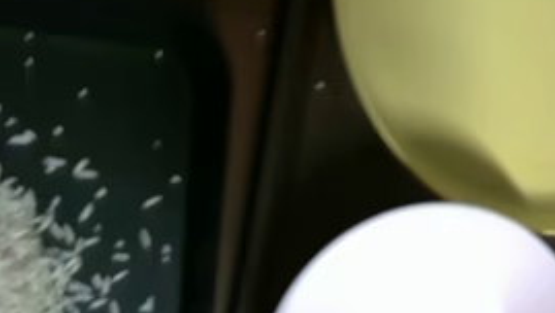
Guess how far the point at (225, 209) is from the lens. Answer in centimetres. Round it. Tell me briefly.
It's roughly 25 centimetres from the lens.
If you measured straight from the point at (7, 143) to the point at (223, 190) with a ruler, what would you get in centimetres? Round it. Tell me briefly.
Around 7 centimetres, point to point.
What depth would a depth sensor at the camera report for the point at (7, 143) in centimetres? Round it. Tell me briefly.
Approximately 24 centimetres.
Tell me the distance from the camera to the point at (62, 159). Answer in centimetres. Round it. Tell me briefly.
24 centimetres or so.
